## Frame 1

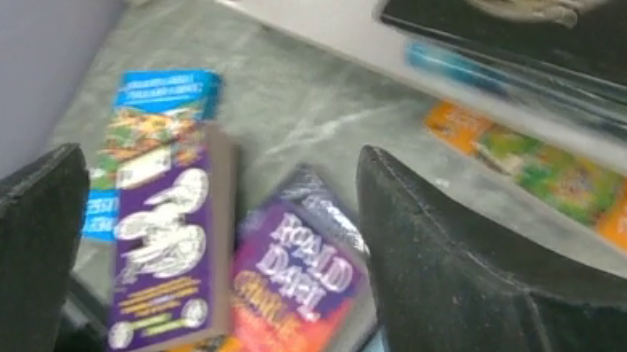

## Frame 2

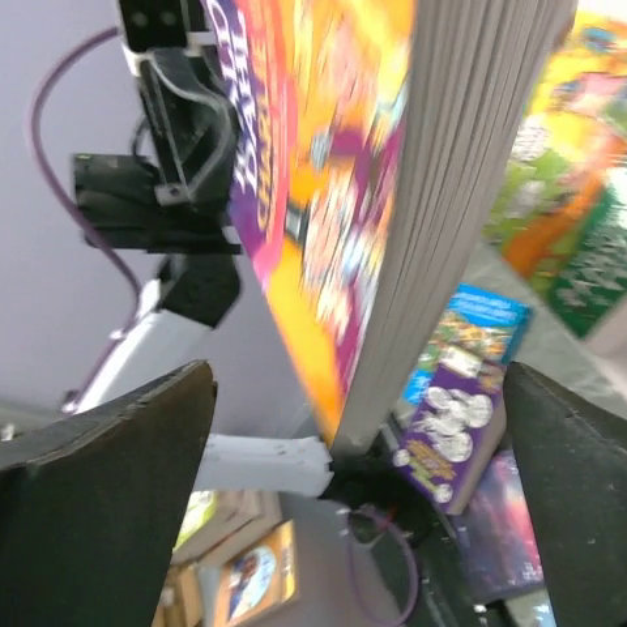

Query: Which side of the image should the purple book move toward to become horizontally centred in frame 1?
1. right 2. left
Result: 1. right
